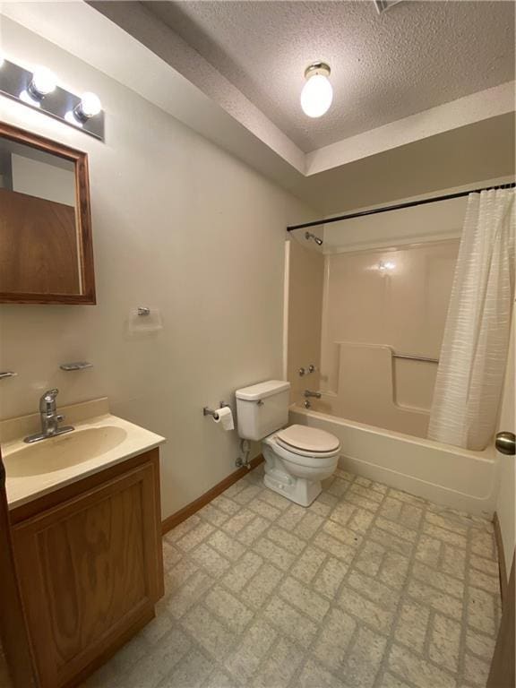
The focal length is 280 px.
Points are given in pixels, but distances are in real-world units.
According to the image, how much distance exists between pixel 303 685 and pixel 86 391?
1367 millimetres

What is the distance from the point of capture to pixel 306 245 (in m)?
2.68

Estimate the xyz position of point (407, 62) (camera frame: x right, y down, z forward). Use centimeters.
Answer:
(71, -134, 133)

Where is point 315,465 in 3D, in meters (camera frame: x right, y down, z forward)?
(0.36, 0.76, 1.73)

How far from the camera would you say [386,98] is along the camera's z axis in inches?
61.2

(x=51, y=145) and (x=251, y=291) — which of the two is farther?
(x=251, y=291)

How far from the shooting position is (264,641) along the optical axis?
108cm

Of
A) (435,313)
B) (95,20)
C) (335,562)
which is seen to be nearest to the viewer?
(95,20)

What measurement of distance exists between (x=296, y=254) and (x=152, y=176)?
1.38m

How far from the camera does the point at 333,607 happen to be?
1.21 meters

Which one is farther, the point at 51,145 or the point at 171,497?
the point at 171,497

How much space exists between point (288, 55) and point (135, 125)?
2.59ft

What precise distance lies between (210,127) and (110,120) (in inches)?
21.2

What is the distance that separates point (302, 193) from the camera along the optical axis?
2389mm

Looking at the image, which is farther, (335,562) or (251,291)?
(251,291)

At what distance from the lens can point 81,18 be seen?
100cm

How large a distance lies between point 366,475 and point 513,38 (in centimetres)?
251

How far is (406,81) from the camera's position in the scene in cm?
144

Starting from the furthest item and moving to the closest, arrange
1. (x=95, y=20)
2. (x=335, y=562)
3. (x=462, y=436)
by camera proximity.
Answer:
1. (x=462, y=436)
2. (x=335, y=562)
3. (x=95, y=20)

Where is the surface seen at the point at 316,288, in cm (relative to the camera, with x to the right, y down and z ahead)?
(61, -58, 288)

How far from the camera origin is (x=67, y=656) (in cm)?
88

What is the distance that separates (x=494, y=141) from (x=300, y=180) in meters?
1.19

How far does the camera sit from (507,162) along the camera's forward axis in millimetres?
1895
